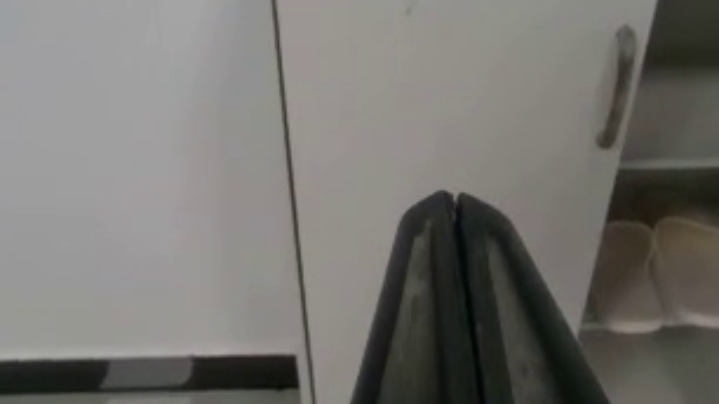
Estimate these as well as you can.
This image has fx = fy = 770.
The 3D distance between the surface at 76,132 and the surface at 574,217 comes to 21.5 in.
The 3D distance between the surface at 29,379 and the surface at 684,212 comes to 35.0 in.
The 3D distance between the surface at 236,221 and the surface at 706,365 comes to 22.9 in.
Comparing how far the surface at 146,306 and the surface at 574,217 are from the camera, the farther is the surface at 146,306.
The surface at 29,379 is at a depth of 42.3 in.
